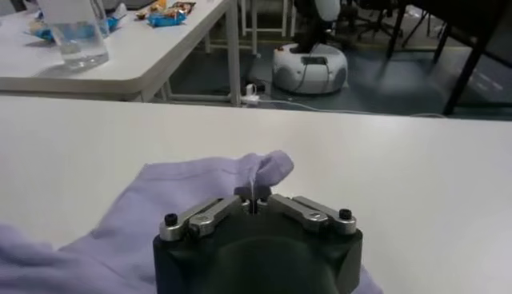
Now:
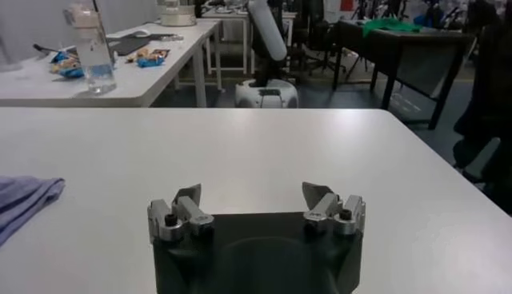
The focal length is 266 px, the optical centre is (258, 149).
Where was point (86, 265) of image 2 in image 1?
out of view
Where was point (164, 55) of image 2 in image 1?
[187, 10]
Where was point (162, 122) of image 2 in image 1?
[161, 141]
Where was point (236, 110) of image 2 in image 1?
[299, 117]
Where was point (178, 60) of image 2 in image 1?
[202, 20]
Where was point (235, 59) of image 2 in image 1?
[274, 18]
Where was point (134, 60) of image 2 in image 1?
[145, 16]
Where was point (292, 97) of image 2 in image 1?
[341, 67]
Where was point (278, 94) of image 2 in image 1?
[325, 63]
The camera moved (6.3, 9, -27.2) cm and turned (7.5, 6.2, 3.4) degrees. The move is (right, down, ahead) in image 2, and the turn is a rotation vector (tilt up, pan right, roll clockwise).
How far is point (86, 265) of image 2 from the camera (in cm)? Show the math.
Same point in image 1: out of view, so can't triangulate
Estimated depth ≈ 26.0 cm
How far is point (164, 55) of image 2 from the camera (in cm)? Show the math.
Same point in image 1: (187, 10)
Lens distortion: small
With the camera's turn undone = (187, 10) rotated by (-7.5, -6.2, -3.4) degrees = (153, 53)
Shift in x = 153 - 164 = -11 px
Pixels from centre = 153 - 258 = -105 px
Depth = (focal length × move right - pixels from centre × move ahead) / shift = (266 × 6.3 - (-105) × (-27.2)) / (-11) = (1675.8 - 2856) / (-11) = -1180.2 / (-11) = 107.3 cm
